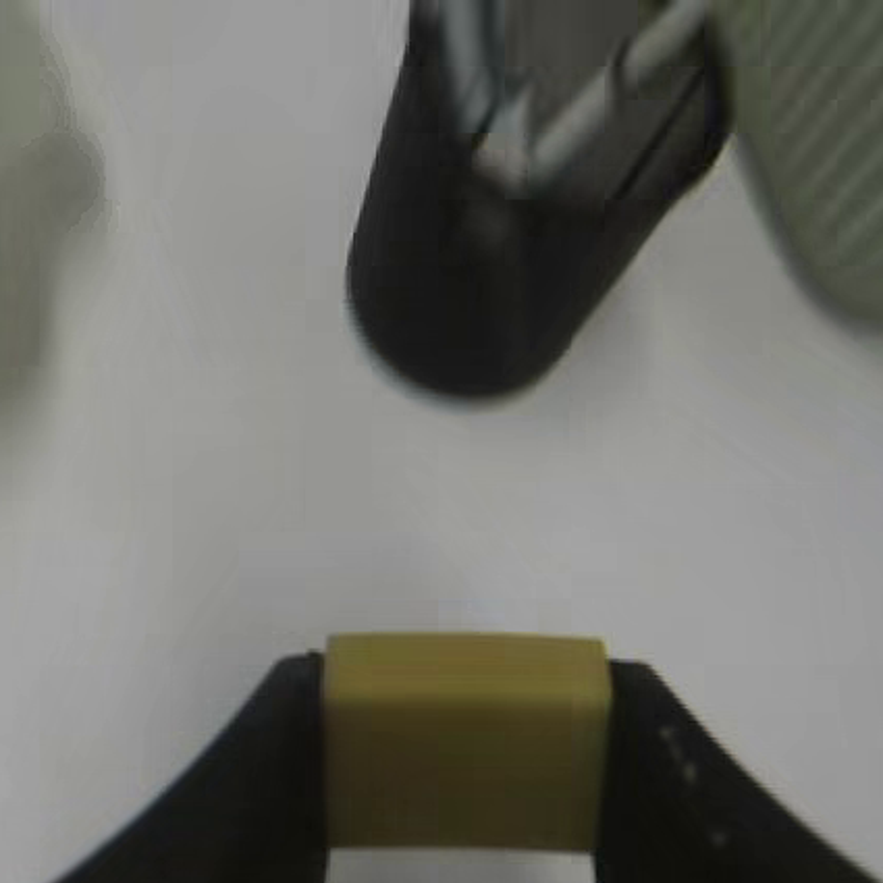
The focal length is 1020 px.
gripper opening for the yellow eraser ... 0.029m
